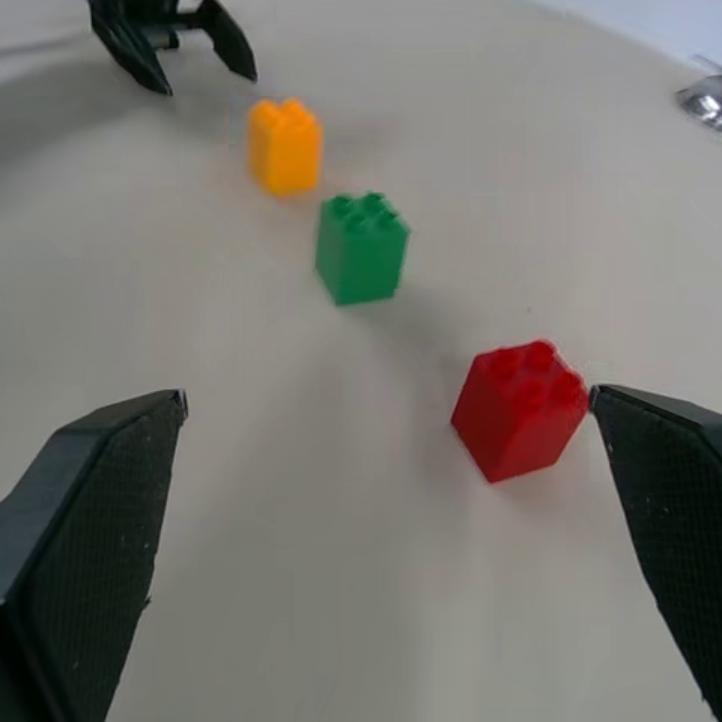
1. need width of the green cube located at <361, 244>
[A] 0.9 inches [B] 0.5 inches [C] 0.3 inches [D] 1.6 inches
D
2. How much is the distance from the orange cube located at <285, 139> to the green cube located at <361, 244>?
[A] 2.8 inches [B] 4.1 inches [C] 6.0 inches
B
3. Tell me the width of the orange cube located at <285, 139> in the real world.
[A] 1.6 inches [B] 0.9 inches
A
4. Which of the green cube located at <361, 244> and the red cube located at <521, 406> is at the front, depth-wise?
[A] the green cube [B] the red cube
B
